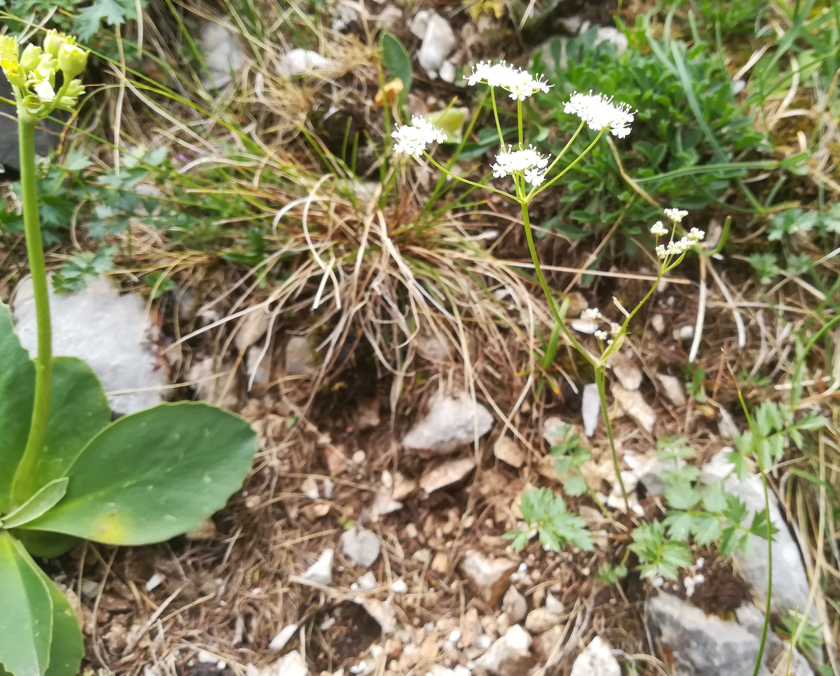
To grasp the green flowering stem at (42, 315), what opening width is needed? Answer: Looks like 0.4 cm.
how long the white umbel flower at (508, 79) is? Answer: Looks like 2.1 cm.
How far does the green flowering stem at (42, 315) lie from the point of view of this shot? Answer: That's 18.6 cm.
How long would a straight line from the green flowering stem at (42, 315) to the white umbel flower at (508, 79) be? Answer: About 15.0 cm, straight-line.
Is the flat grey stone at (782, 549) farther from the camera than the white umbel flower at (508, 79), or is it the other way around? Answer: That's the flat grey stone.
